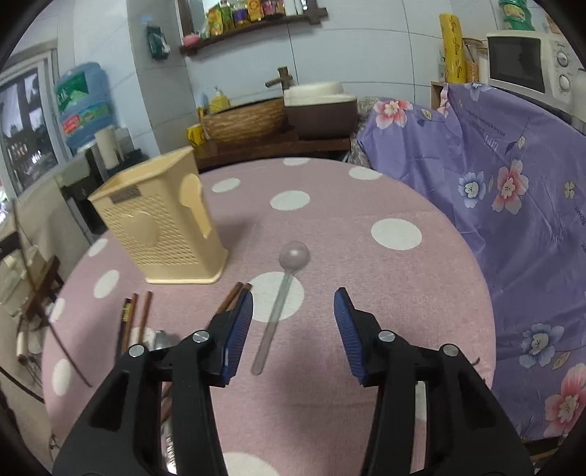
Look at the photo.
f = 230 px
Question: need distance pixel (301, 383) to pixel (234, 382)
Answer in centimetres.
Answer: Around 6.1 centimetres

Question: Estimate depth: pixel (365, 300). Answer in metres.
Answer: Around 0.216 metres

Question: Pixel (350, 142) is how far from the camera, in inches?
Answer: Around 26.2 inches

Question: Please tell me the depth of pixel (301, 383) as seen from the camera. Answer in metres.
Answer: Around 0.160 metres

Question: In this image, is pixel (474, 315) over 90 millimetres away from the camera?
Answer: Yep

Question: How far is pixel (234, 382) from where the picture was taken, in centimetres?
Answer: Around 16.7 centimetres

